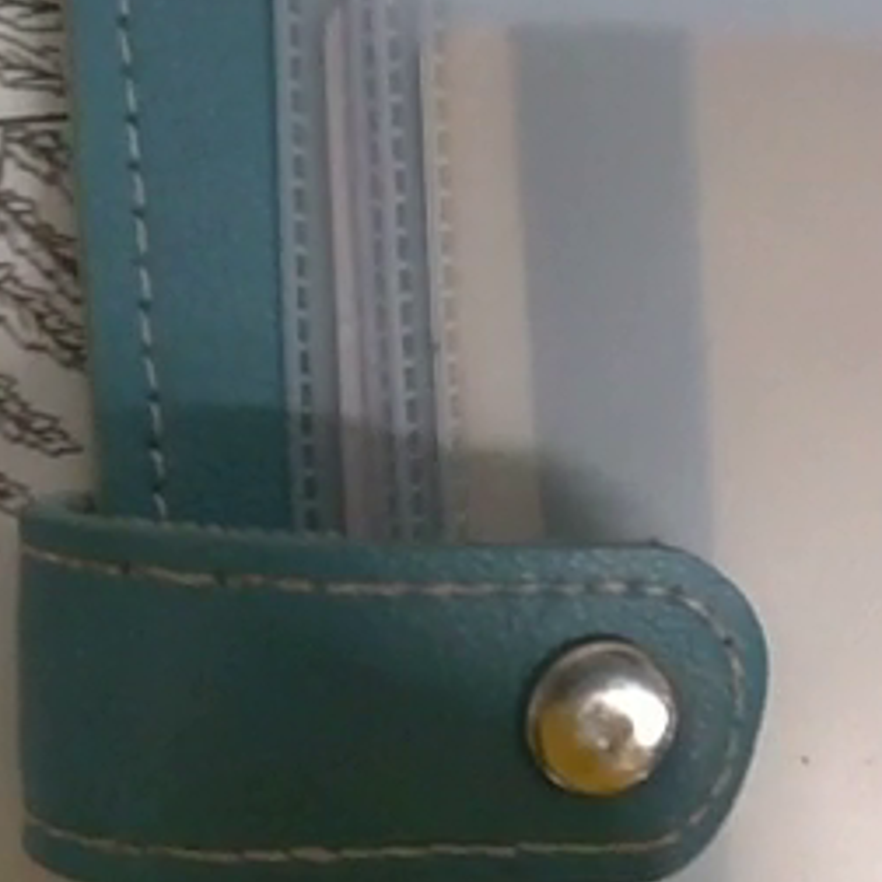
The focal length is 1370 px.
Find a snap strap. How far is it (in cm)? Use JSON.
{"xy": [421, 715], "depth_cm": 7.9}
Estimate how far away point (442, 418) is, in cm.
8.8
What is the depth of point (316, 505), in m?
0.088
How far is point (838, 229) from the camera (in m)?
0.096
